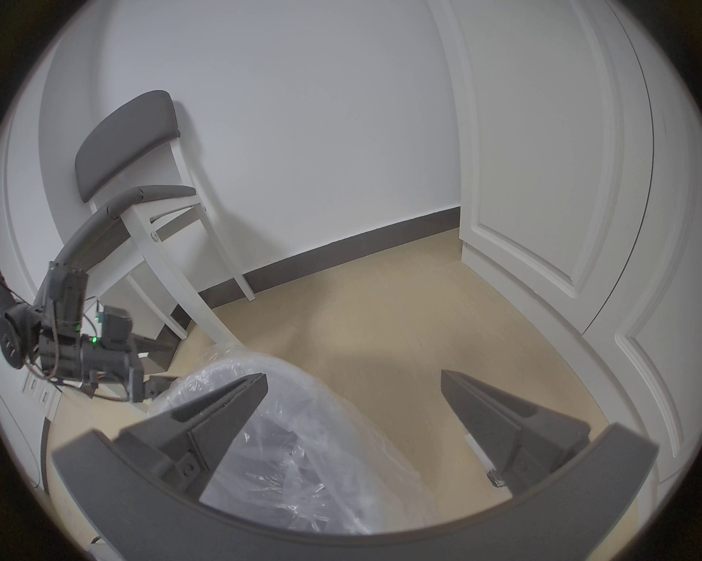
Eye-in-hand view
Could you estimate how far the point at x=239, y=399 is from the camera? 6.3 centimetres
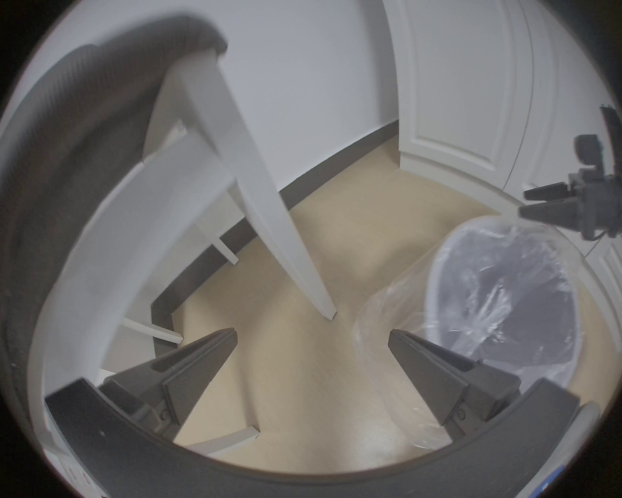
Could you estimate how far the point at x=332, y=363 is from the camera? 30.5 centimetres
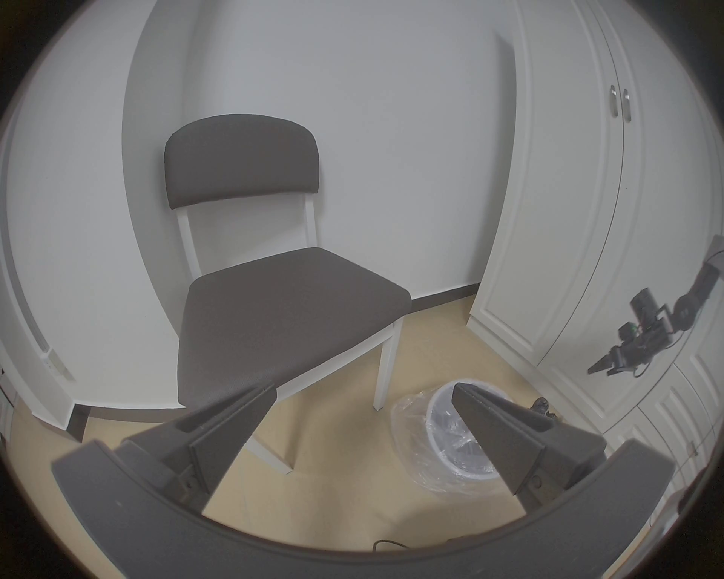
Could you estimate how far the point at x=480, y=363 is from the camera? 73.4 centimetres
